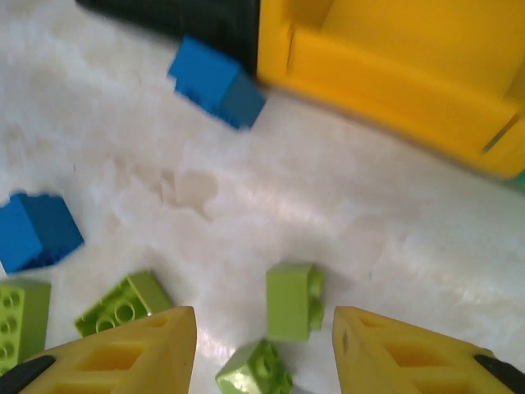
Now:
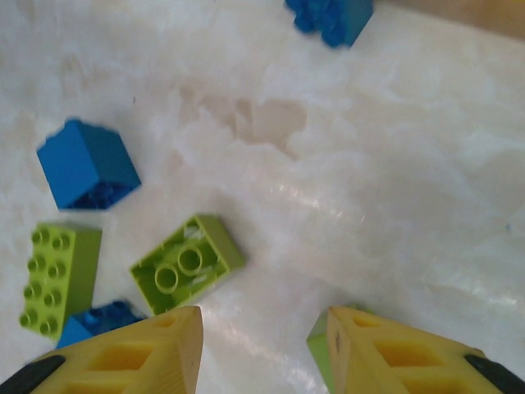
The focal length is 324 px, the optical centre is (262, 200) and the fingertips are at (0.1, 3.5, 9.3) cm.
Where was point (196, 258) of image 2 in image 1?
[130, 312]
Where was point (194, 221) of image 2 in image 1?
[127, 281]
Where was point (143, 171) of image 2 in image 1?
[86, 230]
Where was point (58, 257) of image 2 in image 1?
[9, 314]
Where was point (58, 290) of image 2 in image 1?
[10, 343]
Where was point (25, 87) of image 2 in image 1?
out of view
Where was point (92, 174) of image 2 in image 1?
[36, 242]
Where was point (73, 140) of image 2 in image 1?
[18, 212]
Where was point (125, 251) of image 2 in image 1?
[73, 302]
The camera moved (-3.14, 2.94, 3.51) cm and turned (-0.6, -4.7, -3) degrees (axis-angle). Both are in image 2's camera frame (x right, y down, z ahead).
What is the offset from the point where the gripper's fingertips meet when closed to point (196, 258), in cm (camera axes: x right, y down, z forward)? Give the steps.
Same point in image 1: (130, 312)
Lens distortion: small
With the camera's turn undone = (130, 312) rotated by (0.6, 4.7, 3) degrees = (155, 299)
Shift in x = 155 - 196 = -41 px
Pixels from centre = 155 - 262 = -107 px
Depth = (focal length · move right - pixels from centre · move ahead) / shift = (324 · (-3.14) - (-107) · 3.51) / (-41) = (-1017.36 - (-375.57)) / (-41) = -641.79 / (-41) = 15.7 cm
Right of the camera = (x - centre x) · depth / focal length = (196 - 262) · 15.7 / 324 = -3.2 cm
Down from the camera = (y - centre y) · depth / focal length = (258 - 200) · 15.7 / 324 = 2.8 cm
From the fingertips = (right, down, depth) - fingertips = (-3.2, 2.8, 15.7) - (0.1, 3.5, 9.3) = (-3.3, -0.7, 6.4) cm
Between the fingers? no
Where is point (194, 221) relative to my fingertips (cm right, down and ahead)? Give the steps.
Same point in image 1: (127, 281)
Lens distortion: small
With the camera's turn undone = (127, 281) rotated by (0.6, 4.7, 3) degrees = (154, 269)
Shift in y = 269 - 221 = 48 px
Pixels from centre = 269 - 200 = 69 px
Depth = (focal length · move down - pixels from centre · move ahead) / shift = (324 · 2.94 - 69 · 3.51) / 48 = (952.56 - 242.19) / 48 = 710.37 / 48 = 14.8 cm
Right of the camera = (x - centre x) · depth / focal length = (194 - 262) · 14.8 / 324 = -3.1 cm
Down from the camera = (y - centre y) · depth / focal length = (221 - 200) · 14.8 / 324 = 1.0 cm
From the fingertips = (right, down, depth) - fingertips = (-3.1, 1.0, 14.8) - (0.1, 3.5, 9.3) = (-3.2, -2.5, 5.5) cm
Between the fingers? no
